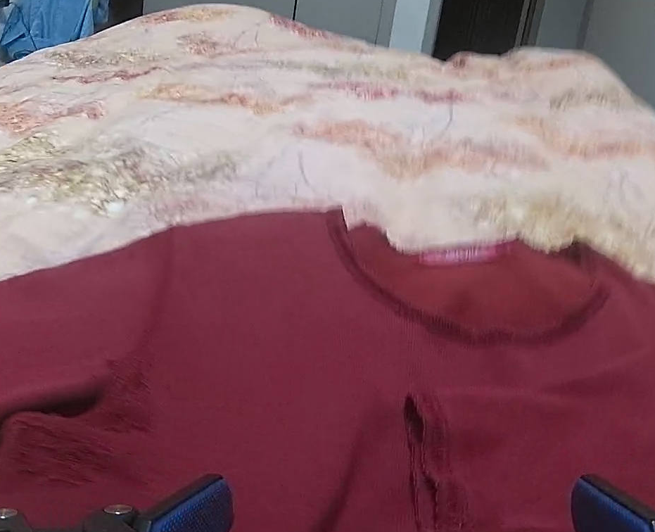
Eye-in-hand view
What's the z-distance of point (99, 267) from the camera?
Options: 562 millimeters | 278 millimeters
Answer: 278 millimeters
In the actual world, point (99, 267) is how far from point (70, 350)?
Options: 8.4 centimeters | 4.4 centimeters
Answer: 8.4 centimeters
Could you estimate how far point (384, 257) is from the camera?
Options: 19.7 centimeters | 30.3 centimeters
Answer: 30.3 centimeters
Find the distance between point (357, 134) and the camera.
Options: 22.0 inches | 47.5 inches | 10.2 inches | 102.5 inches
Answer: 22.0 inches
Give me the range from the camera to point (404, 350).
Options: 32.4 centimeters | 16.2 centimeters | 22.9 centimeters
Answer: 22.9 centimeters
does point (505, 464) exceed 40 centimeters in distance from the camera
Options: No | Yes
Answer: No
